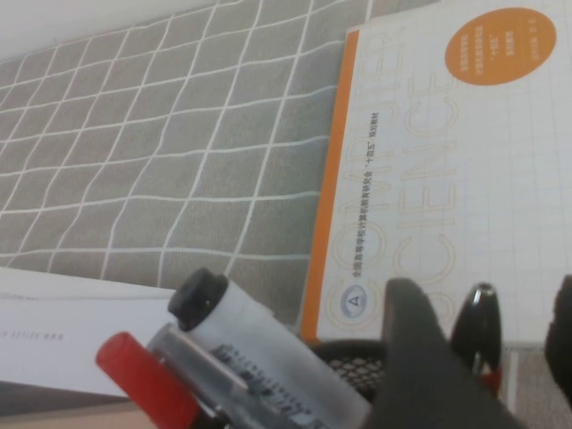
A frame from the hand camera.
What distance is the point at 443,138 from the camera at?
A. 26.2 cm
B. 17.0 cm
A

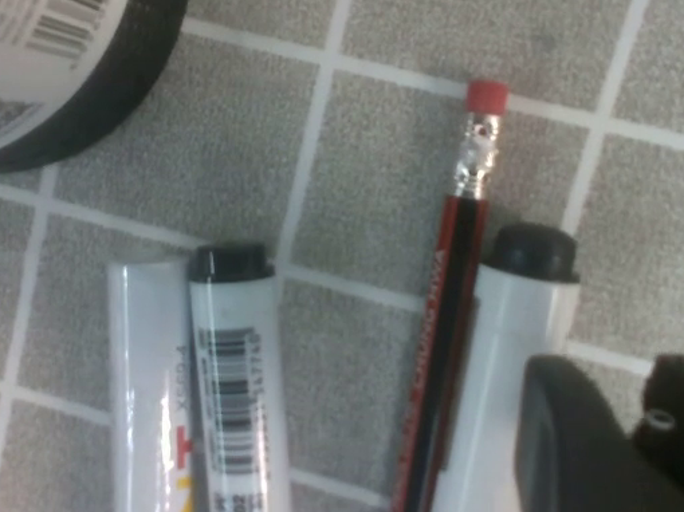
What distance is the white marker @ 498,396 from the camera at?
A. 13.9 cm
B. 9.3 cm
A

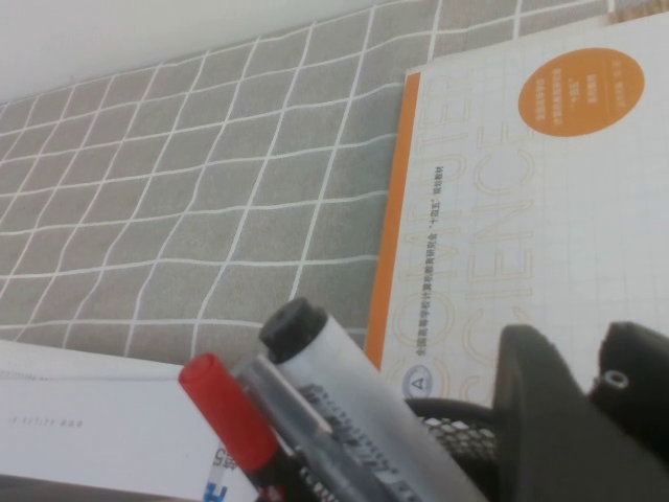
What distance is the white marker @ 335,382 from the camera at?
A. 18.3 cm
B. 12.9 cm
B

